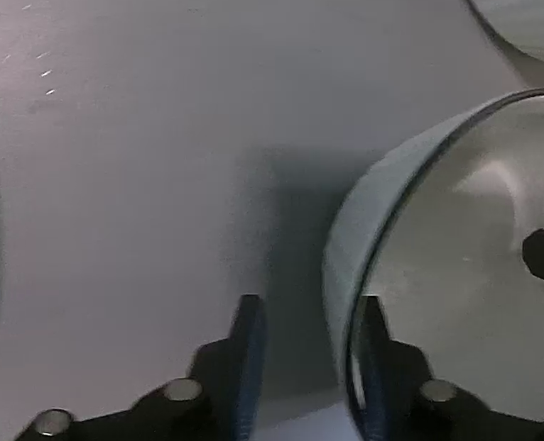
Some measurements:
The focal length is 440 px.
Question: which one is more distant the white black-rimmed bowl @ (493,240) or the grey table @ (167,13)
Answer: The farther one is the white black-rimmed bowl.

Question: i need the depth for the surface at (371,400)
Answer: Depth: 8.3 cm.

Question: Kindly provide the distance between the surface at (237,230) and the white black-rimmed bowl @ (493,240).
Answer: About 9.1 cm apart.

Question: Quick check: how far is the grey table @ (167,13) from the surface at (67,374)?
Answer: ~12.1 cm

